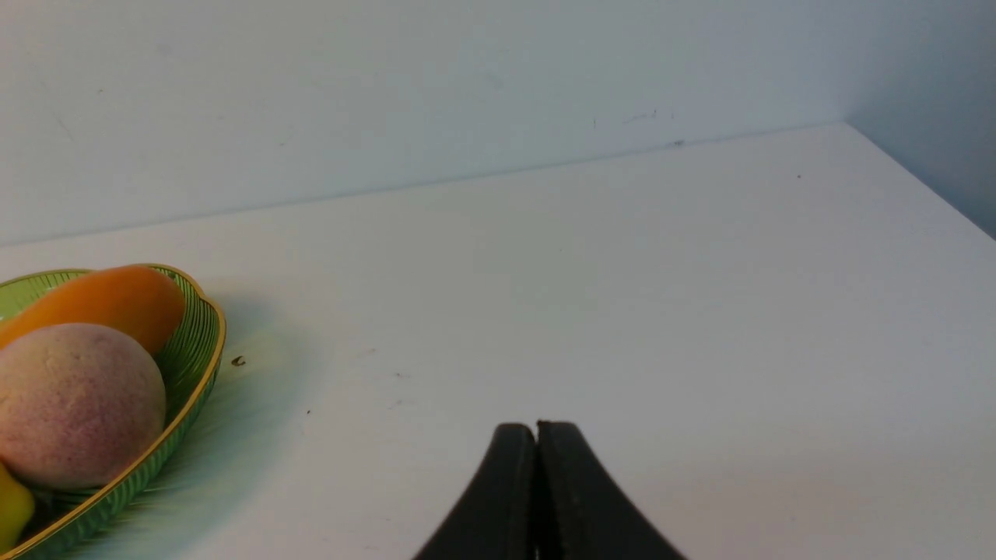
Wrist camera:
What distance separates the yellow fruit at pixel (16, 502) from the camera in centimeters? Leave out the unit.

29.8

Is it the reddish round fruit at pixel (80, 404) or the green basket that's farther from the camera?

green basket

